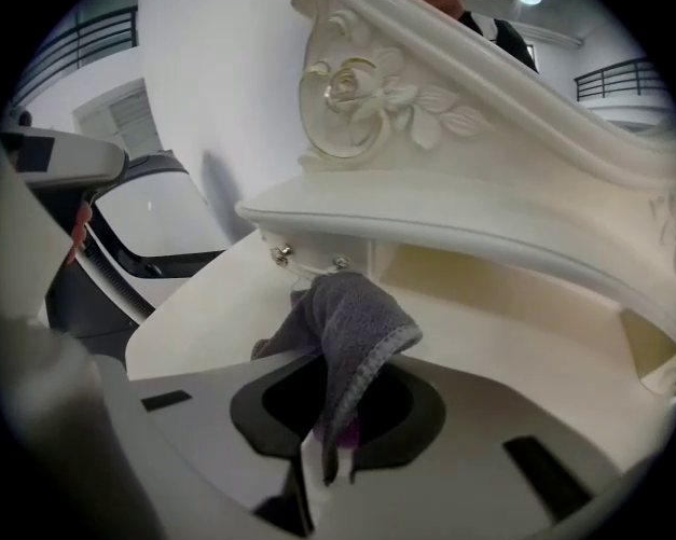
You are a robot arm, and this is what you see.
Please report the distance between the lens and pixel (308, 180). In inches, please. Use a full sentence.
The camera is separated from pixel (308, 180) by 7.5 inches.
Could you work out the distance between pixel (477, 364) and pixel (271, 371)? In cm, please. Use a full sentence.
The distance separating pixel (477, 364) and pixel (271, 371) is roughly 14.1 centimeters.
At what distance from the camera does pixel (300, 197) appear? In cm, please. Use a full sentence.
Looking through the camera, pixel (300, 197) is about 13.7 centimeters away.
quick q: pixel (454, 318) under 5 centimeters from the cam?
No.
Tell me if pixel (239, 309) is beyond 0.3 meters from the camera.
No.
